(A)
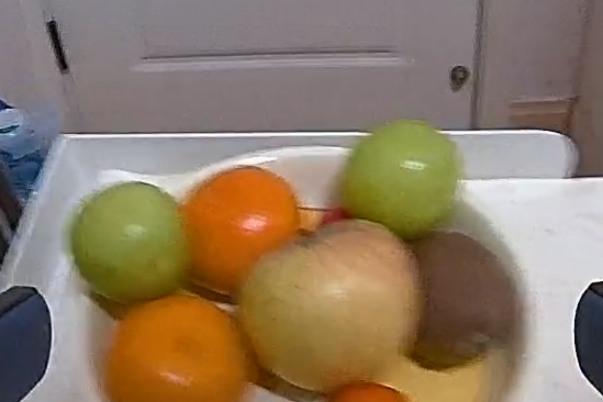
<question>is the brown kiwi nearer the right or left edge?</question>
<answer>right</answer>
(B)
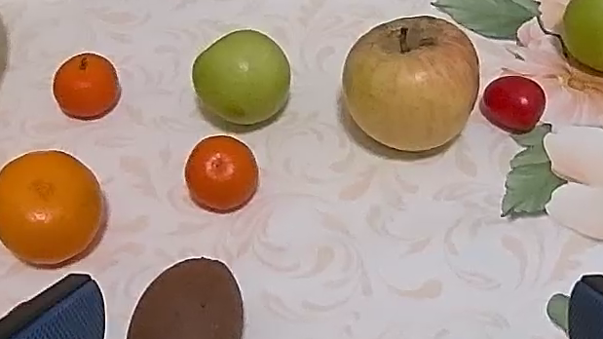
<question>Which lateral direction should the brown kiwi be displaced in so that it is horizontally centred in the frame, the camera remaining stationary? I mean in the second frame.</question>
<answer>right</answer>
